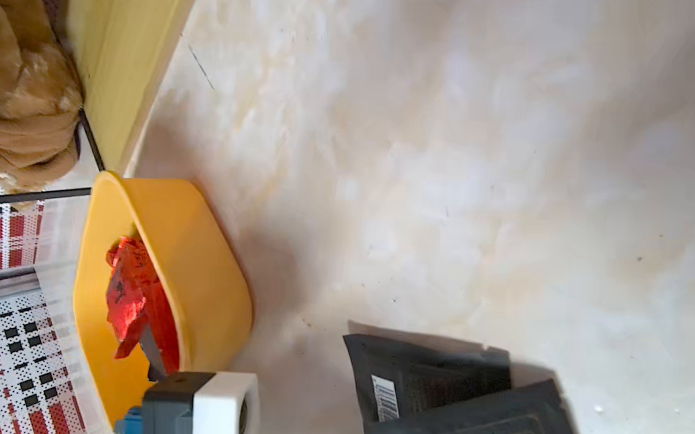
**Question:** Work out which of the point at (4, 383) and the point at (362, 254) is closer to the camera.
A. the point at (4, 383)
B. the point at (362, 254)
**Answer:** B

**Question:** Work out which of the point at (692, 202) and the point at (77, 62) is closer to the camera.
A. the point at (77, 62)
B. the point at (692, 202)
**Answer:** B

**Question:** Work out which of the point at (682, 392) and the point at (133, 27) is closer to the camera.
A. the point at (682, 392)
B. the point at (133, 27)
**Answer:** A

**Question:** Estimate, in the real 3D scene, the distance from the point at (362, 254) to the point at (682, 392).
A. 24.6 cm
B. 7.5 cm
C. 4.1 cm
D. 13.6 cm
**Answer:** D

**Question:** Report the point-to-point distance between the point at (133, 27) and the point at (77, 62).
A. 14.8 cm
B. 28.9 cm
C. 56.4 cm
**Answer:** A

